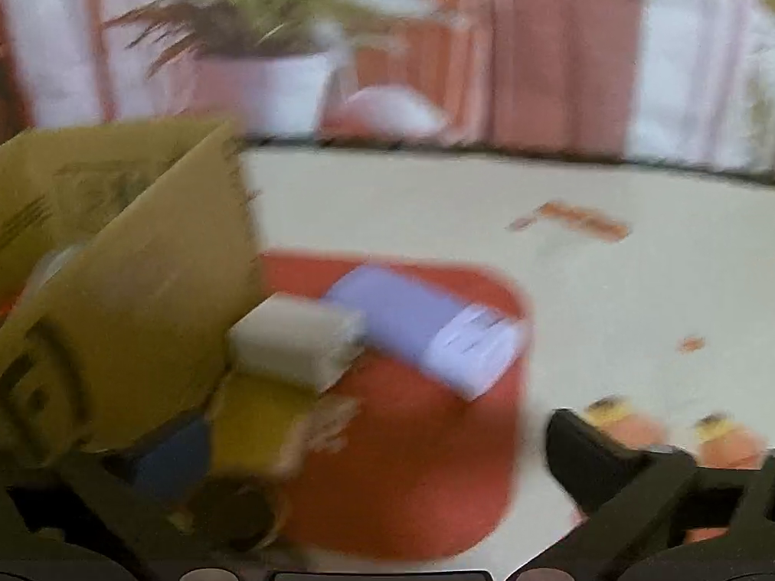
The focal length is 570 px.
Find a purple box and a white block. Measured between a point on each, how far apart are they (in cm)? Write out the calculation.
Purple box: at (429, 328), depth: about 24.6 cm
White block: at (293, 339), depth: about 24.1 cm
Offset across the image: about 5.8 cm
Depth offset = 24.6 - 24.1 = 0.5 cm
Distance = sqrt(offset across the image^2 + depth offset^2) = sqrt(5.8^2 + 0.5^2) = 5.8 cm
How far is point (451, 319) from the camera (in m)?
0.25
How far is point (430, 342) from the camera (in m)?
0.24
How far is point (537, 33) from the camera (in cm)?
40.9
